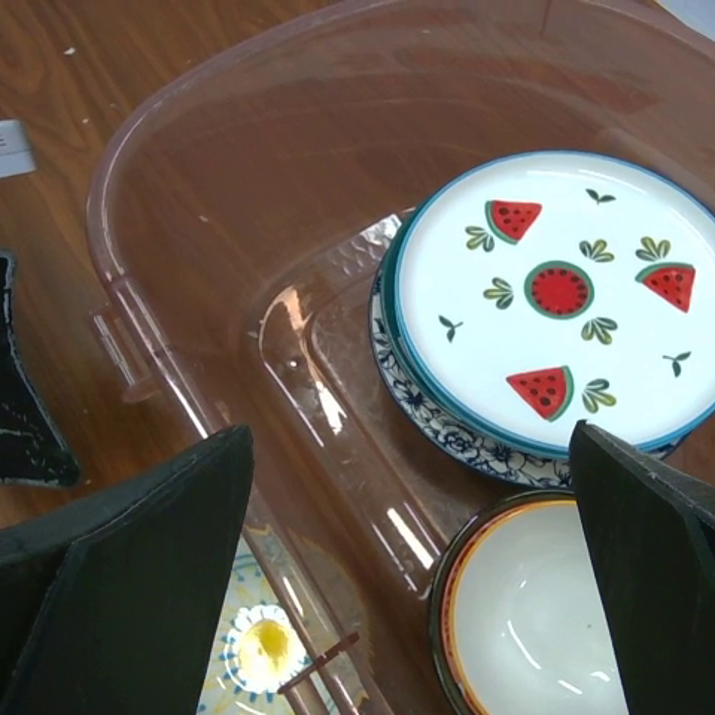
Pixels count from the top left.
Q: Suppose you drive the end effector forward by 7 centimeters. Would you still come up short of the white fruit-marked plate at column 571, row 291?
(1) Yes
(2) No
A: 1
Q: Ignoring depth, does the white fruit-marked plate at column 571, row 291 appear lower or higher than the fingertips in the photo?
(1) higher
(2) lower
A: 1
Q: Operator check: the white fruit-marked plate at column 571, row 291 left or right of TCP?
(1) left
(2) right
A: 2
